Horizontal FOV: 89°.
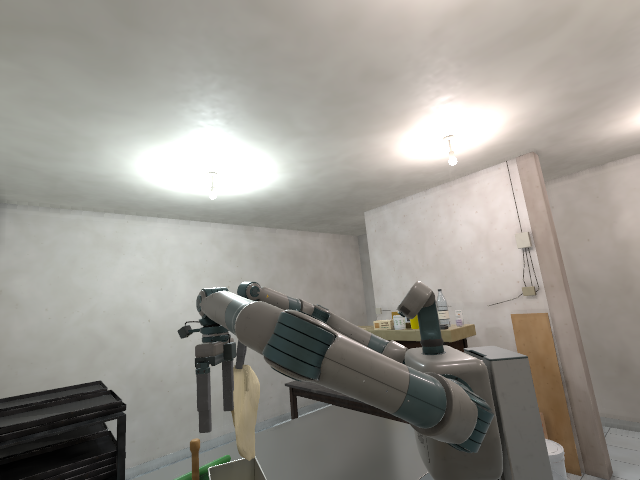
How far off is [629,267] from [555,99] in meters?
2.283

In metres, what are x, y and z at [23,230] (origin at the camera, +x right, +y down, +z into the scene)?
(-2.814, -0.090, 3.090)

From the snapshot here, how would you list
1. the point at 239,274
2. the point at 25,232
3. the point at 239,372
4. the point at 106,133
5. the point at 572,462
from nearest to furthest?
1. the point at 239,372
2. the point at 106,133
3. the point at 572,462
4. the point at 25,232
5. the point at 239,274

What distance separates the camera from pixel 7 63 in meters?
1.468

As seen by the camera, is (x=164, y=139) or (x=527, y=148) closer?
(x=164, y=139)

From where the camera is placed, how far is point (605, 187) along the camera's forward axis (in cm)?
347.8

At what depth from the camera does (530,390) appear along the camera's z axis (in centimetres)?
83.3

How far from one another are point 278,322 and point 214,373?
153.93 inches

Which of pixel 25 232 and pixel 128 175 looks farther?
pixel 25 232

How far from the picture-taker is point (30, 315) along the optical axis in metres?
3.000

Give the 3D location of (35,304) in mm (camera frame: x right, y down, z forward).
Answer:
(-2654, 602, 3038)

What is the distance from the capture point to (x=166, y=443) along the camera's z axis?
3485 mm

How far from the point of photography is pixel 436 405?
60.9cm

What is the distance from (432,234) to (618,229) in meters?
1.847

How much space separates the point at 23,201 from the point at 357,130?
3.150 metres

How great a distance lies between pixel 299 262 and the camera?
5147mm

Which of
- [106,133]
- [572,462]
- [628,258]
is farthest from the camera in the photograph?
[628,258]

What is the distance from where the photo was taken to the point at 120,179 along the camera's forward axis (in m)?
2.768

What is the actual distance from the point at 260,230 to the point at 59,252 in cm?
233.4

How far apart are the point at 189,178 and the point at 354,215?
243.1 cm

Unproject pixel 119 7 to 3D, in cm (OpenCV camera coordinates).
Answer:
(-77.3, -89.7, 125.6)

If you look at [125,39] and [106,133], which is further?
[106,133]

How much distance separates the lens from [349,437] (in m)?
1.617
